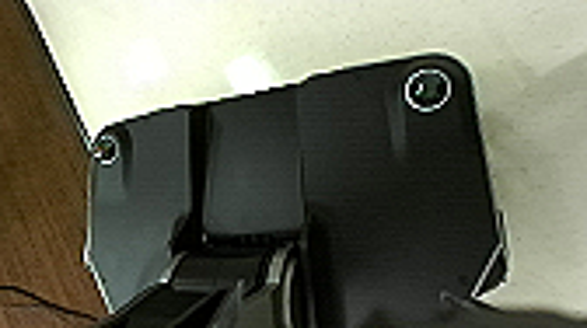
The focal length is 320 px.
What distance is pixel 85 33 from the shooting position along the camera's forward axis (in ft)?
3.169

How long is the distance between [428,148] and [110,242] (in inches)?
20.97

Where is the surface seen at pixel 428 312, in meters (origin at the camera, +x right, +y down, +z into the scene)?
(0.164, 0.181, 0.382)

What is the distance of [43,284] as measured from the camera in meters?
1.023

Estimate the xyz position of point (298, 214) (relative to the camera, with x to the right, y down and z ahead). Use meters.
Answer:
(0.009, 0.073, 0.455)

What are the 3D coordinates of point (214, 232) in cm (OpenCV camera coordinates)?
(-12.5, 11.0, 50.6)

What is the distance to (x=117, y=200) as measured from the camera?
552 mm

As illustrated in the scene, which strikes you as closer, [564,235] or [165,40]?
[564,235]

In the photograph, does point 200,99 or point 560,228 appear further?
point 200,99

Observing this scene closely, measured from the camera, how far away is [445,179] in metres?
0.391

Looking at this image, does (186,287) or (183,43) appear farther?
(183,43)

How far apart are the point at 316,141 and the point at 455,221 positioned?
20.4 cm

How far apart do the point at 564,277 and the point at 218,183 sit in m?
0.675

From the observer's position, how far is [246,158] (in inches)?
19.91

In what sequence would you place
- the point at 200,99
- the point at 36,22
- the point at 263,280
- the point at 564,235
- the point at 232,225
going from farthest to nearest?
the point at 36,22 → the point at 200,99 → the point at 564,235 → the point at 232,225 → the point at 263,280

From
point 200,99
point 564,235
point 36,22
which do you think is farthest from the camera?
point 36,22

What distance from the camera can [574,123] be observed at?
1.982 feet

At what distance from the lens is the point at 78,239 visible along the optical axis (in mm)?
971

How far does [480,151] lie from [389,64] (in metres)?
0.159

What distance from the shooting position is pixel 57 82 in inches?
39.39

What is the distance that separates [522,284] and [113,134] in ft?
2.723

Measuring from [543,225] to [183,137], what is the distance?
0.697 m

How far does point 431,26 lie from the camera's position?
0.681m
